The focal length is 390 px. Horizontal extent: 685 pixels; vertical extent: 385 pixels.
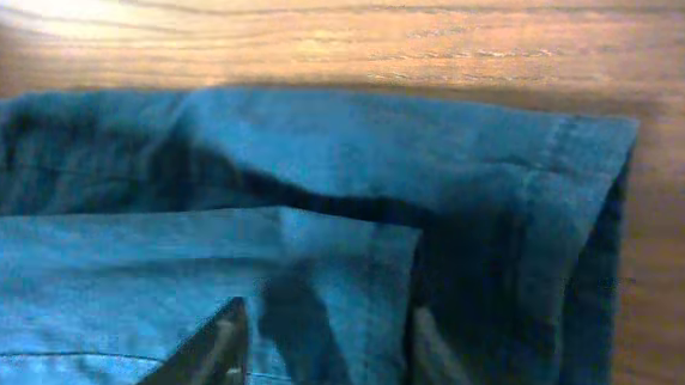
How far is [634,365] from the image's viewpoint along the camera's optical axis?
0.297ft

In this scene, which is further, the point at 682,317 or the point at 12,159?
the point at 12,159

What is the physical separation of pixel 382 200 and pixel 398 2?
0.070 meters

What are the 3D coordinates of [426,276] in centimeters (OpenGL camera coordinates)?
(2.2, -2.2, -10.4)

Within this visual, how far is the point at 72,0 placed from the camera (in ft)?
0.709

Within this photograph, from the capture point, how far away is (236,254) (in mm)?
112

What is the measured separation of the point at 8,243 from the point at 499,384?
0.512 ft

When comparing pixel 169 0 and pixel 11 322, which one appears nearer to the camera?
pixel 11 322

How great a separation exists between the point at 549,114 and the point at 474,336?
0.192 ft

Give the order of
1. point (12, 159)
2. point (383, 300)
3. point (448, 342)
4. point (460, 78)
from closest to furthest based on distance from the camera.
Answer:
point (448, 342), point (383, 300), point (460, 78), point (12, 159)

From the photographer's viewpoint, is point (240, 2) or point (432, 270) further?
point (240, 2)

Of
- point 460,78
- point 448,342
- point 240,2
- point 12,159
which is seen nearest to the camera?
point 448,342

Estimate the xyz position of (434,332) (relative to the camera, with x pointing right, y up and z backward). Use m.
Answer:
(0.017, -0.027, -0.074)

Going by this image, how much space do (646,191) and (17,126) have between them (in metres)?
0.266

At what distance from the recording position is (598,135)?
92 mm

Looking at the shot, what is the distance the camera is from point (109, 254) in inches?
4.81

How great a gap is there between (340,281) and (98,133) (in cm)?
14.4

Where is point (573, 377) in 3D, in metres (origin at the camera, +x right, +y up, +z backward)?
(0.053, -0.043, -0.092)

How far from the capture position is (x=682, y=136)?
94mm

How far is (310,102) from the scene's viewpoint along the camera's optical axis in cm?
12.8

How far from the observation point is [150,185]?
0.156 metres

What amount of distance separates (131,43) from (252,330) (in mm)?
161

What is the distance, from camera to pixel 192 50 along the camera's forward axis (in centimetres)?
16.7
